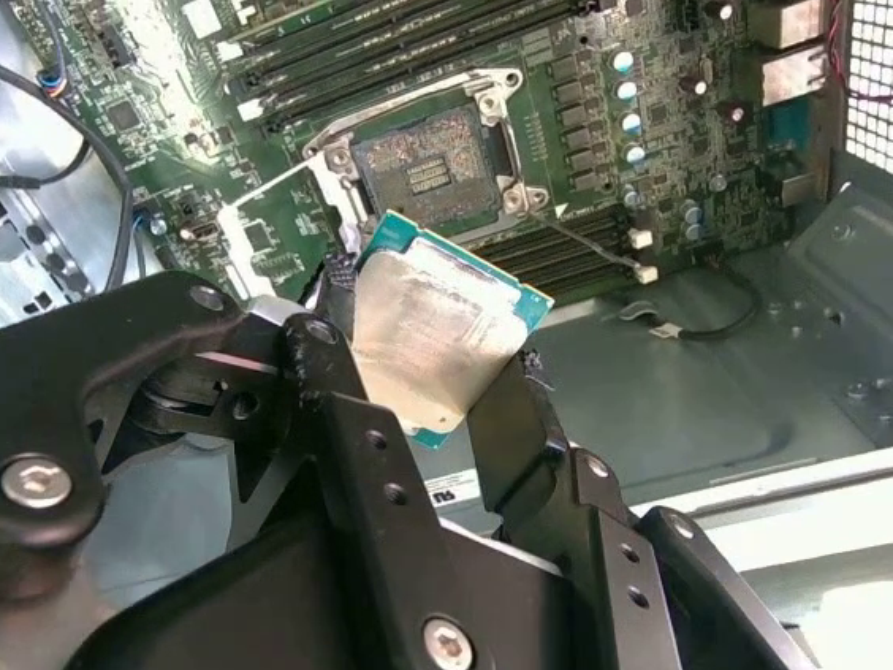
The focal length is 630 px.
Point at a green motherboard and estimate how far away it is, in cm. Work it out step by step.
Location: (271, 124)
Edges: (117, 150), (767, 150)
Apparent size = 767 - 117 = 650 px
True size ~ 30.0 cm
Depth = focal length * true size / apparent size = 630 * 30.0 / 650 = 29.1 cm
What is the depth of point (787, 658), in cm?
8.8
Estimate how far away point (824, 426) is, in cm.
21.9
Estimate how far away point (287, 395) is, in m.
0.10
